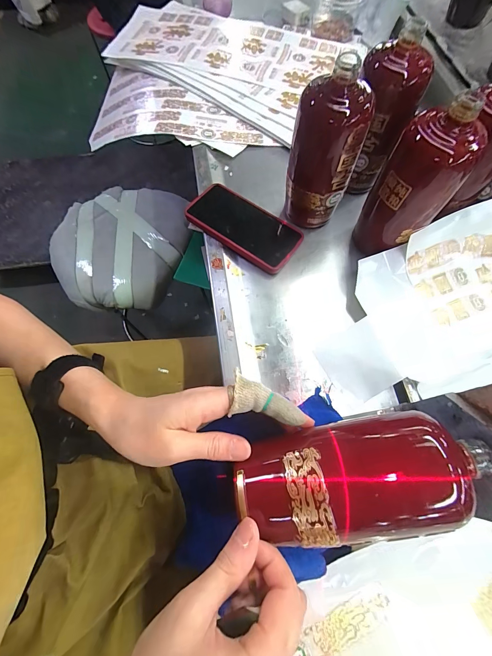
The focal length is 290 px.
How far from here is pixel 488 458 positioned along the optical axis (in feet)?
0.715

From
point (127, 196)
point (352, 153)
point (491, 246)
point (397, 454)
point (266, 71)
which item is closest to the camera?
point (397, 454)

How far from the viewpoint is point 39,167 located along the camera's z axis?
138.7 centimetres

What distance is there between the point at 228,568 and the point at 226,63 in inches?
31.32

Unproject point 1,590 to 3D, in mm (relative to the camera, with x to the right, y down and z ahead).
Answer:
(-155, 167, 188)

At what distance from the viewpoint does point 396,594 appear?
0.271m

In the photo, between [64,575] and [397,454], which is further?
[64,575]

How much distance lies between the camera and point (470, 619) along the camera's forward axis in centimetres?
26.6

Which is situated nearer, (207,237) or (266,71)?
(207,237)

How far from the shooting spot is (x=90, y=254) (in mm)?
758

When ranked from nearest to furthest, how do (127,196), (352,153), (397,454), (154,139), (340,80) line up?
(397,454) < (340,80) < (352,153) < (127,196) < (154,139)

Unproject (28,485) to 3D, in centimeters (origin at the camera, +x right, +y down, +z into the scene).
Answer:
(-15.8, 11.5, 21.5)

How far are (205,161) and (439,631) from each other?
64.8cm

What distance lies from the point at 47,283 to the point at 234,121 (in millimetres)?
1132

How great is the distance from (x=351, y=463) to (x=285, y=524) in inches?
2.66

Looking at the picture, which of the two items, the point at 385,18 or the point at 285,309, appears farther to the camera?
the point at 385,18

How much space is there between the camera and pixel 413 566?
276 mm

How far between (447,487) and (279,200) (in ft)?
1.399

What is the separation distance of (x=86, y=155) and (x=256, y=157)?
4.188 ft

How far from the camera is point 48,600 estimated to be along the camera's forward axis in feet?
0.999

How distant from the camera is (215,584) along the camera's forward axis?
7.23 inches

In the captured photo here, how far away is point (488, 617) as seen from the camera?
0.870 ft

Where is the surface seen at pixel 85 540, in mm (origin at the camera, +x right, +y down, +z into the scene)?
(-179, 237, 329)
